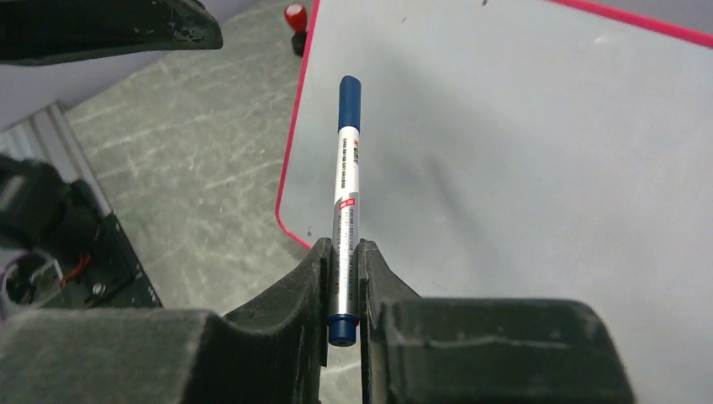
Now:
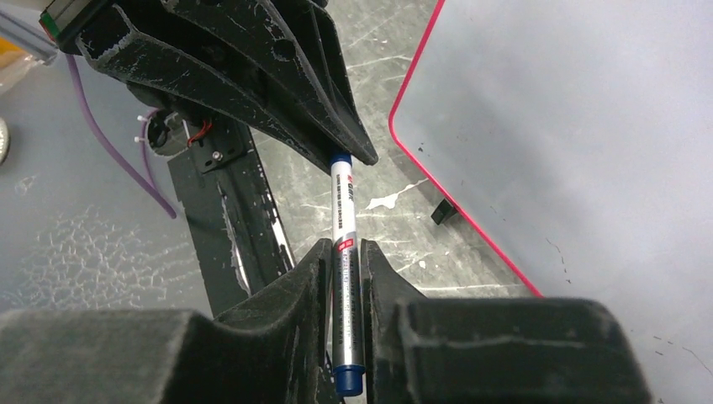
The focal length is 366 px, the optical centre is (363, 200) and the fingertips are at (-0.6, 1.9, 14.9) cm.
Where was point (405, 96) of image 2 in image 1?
[287, 183]
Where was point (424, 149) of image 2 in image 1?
[312, 233]
